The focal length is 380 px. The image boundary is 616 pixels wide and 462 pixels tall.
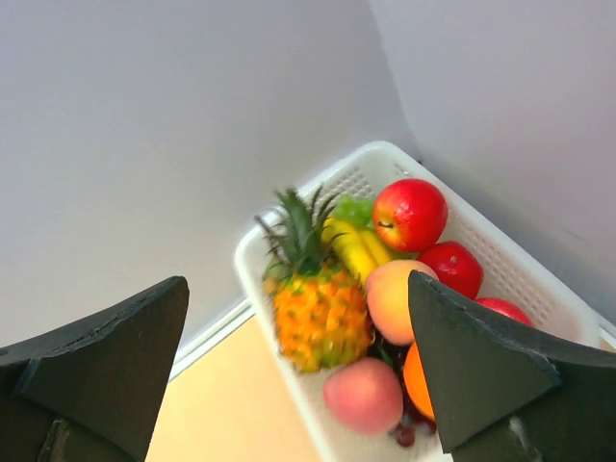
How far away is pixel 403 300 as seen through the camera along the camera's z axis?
343 mm

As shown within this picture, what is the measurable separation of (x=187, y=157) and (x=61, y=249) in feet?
0.573

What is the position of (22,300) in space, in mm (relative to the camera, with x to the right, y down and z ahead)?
(-333, 78, 436)

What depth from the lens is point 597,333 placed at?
11.96 inches

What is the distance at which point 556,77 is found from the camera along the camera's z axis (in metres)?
0.255

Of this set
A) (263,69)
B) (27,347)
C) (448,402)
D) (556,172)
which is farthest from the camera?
(263,69)

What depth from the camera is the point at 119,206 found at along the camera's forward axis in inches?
16.71

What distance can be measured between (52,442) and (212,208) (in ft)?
1.398

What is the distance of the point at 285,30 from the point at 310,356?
1.090 feet

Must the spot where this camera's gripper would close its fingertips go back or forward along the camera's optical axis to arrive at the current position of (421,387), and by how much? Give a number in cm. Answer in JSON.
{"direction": "forward", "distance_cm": 16.9}

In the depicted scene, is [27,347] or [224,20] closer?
[27,347]

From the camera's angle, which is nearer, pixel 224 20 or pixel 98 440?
pixel 98 440

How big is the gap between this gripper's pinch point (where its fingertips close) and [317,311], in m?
0.223

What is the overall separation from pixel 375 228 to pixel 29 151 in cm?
35.6

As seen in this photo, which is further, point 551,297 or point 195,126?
point 195,126

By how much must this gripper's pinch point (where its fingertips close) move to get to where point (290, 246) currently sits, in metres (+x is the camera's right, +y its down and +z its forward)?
(-0.016, -0.005, 0.265)

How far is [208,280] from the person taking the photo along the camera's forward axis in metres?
0.557

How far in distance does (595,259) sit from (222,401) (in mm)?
489

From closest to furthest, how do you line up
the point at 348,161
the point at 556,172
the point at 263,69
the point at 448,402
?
the point at 448,402 < the point at 556,172 < the point at 263,69 < the point at 348,161

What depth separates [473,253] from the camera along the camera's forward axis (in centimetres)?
42.8

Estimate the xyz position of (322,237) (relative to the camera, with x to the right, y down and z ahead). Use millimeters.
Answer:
(14, 4, 418)

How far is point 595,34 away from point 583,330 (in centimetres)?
22.3

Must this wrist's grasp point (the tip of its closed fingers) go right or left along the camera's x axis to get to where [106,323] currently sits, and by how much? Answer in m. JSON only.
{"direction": "left", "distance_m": 0.046}

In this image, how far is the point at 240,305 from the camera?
2.015 ft

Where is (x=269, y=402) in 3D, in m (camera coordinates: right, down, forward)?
(-0.055, 0.228, 0.510)

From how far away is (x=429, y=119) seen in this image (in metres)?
0.464

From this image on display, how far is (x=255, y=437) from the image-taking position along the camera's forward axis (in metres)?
0.492
